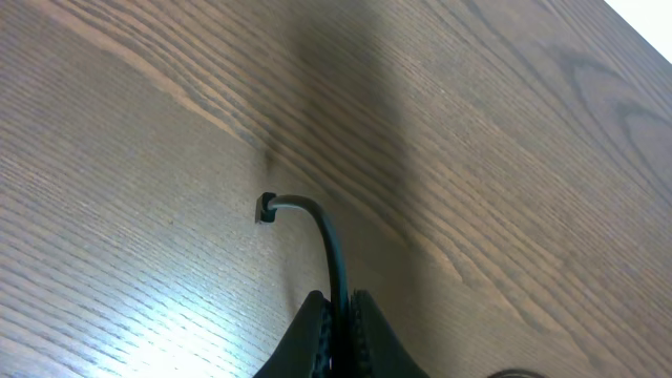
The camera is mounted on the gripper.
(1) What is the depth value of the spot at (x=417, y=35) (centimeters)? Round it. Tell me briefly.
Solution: Depth: 30 centimeters.
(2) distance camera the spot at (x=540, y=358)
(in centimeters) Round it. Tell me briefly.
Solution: 31 centimeters.
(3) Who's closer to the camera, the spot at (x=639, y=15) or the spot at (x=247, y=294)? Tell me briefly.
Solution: It's the spot at (x=247, y=294).
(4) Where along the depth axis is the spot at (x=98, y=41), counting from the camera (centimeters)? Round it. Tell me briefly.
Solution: Around 23 centimeters.
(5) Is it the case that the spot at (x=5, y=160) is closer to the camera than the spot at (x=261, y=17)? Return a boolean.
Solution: True
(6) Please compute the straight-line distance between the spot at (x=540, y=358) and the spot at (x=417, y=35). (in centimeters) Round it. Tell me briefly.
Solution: About 31 centimeters.
